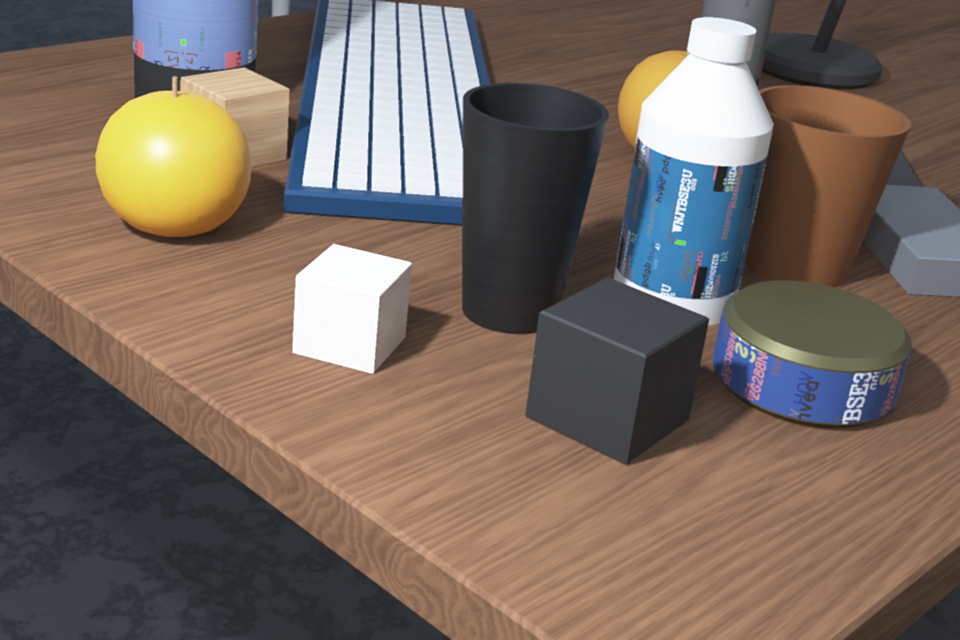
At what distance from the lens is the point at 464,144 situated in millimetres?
613

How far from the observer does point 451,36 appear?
1.039m

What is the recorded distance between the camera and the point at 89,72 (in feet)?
3.027

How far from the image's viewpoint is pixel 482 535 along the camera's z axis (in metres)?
0.493

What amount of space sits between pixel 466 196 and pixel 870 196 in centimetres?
22.2

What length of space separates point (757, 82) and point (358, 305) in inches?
18.98

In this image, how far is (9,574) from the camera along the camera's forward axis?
137.7 cm

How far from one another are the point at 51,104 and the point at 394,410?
1.360 ft

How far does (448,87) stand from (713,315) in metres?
0.327

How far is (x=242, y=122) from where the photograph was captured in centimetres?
77.8

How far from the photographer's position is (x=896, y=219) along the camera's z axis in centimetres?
76.7

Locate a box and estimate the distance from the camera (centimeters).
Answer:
[918, 239], 74.2 centimeters

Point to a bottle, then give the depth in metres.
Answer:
[697,174], 0.631 metres

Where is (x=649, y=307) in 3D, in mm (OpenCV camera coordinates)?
(71, -5, 562)

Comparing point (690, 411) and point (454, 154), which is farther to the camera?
point (454, 154)

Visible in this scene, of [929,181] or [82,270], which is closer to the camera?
[82,270]

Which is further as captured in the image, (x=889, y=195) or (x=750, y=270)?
(x=889, y=195)

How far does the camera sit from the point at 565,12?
1.216m

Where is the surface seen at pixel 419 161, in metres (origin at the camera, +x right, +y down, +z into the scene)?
(-0.035, -0.093, 0.786)
